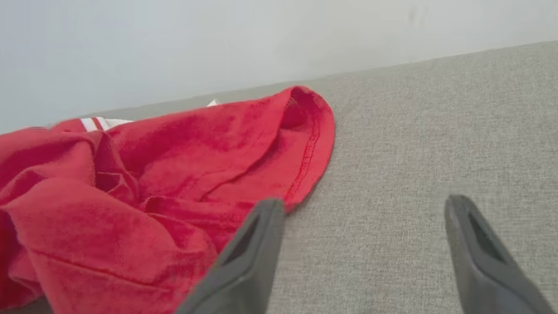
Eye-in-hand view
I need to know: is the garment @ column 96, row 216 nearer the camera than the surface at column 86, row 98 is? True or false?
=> true
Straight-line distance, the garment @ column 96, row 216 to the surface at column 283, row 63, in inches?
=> 18.5 inches
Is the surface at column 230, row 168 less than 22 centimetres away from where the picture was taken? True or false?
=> false
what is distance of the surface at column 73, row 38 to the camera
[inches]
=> 29.9 inches
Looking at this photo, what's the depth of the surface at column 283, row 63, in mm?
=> 631 millimetres
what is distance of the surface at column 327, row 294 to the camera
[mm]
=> 184 millimetres
